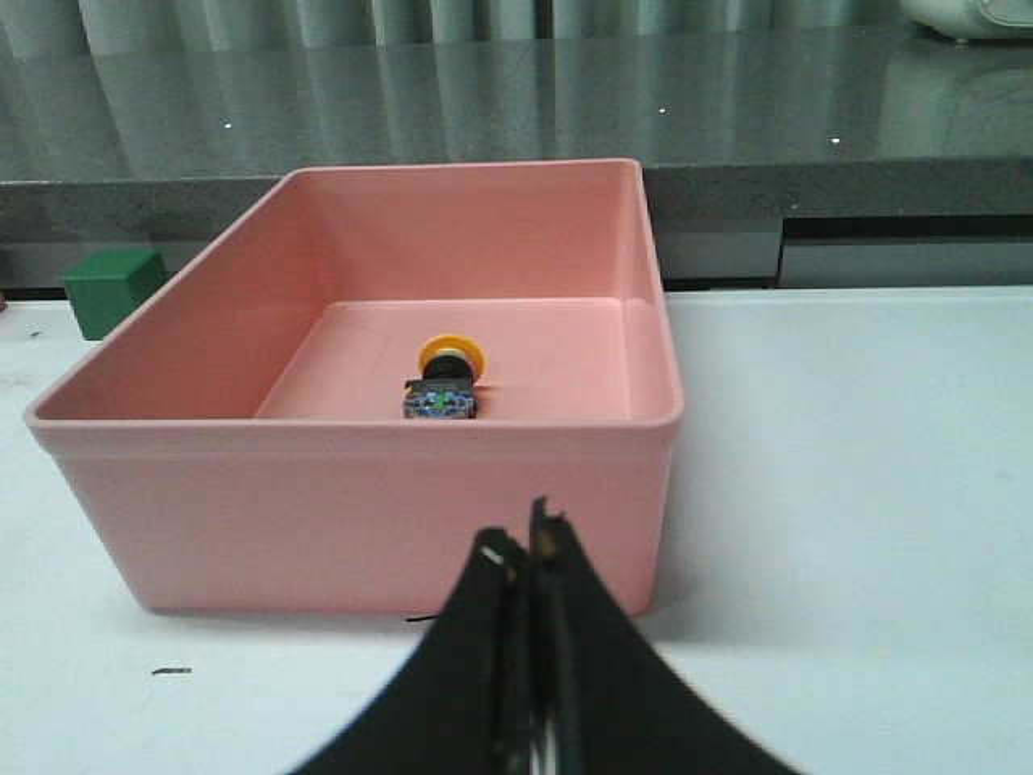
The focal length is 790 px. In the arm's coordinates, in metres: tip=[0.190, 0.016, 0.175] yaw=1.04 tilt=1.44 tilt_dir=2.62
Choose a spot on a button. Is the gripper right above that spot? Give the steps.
Button: at (444, 380)
Going straight down, the gripper lands: below the picture
Gap right in the picture ~ -0.051 m
Gap up in the picture ~ 0.291 m
Picture right, in the arm's axes = (cos(yaw), sin(yaw)) = (cos(1.04), sin(1.04)) = (0.506, 0.862)
Picture up, in the arm's axes = (-sin(yaw), cos(yaw)) = (-0.862, 0.506)
Move = gap right * picture right + gap up * picture up = -0.051 * (0.506, 0.862) + 0.291 * (-0.862, 0.506) = (-0.277, 0.103) m
Target = tip + move = (0.190, 0.016) + (-0.277, 0.103) = (-0.087, 0.119) m
Length of the move = sqrt((-0.277)**2 + 0.103**2) = 0.296 m
Lined up (within 0.02 m)? 0.296 >= 0.02, so no
